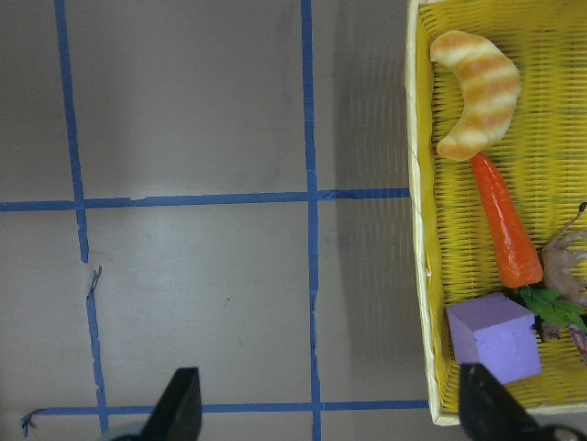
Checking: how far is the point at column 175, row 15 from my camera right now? 41.1 centimetres
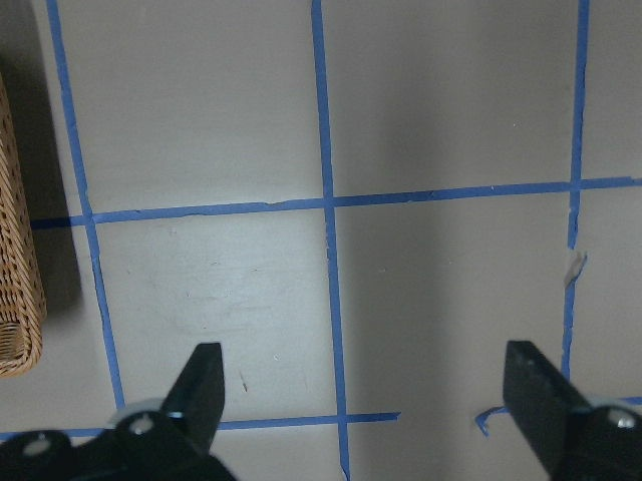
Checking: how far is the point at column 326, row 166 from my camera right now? 45.0 centimetres
